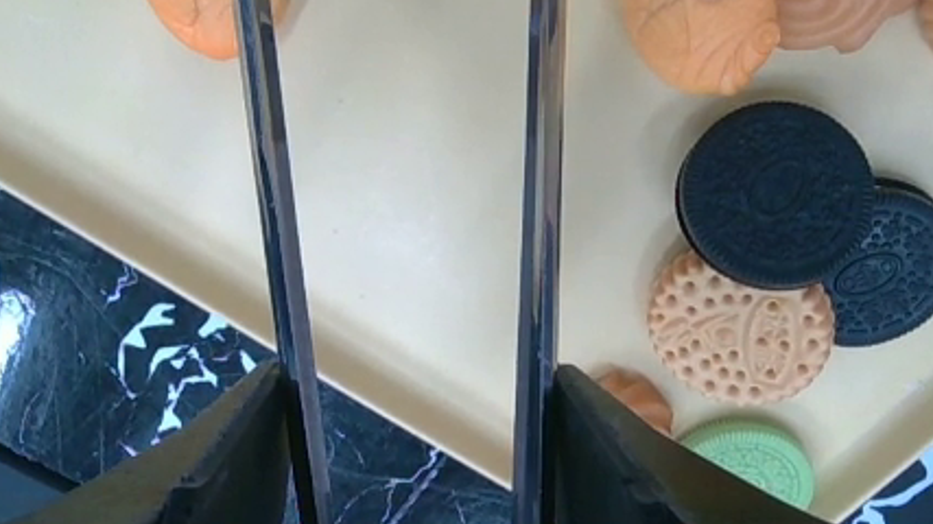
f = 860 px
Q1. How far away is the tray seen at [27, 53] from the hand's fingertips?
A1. 15.2 centimetres.

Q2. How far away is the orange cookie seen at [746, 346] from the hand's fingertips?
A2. 11.7 centimetres.

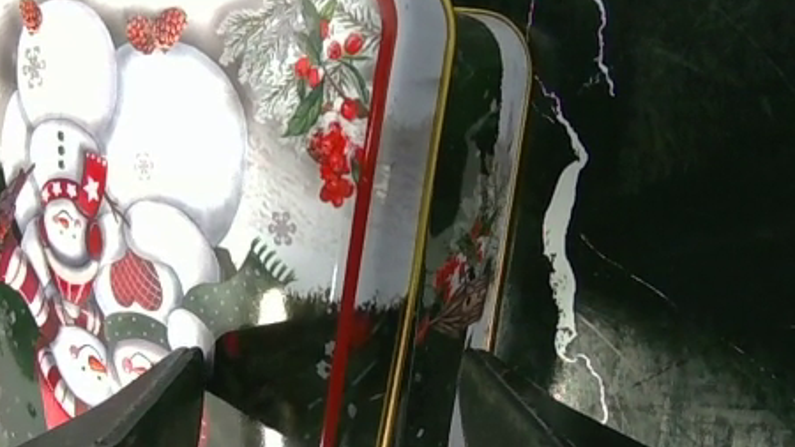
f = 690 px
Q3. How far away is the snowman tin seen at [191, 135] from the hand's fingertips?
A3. 5.6 centimetres.

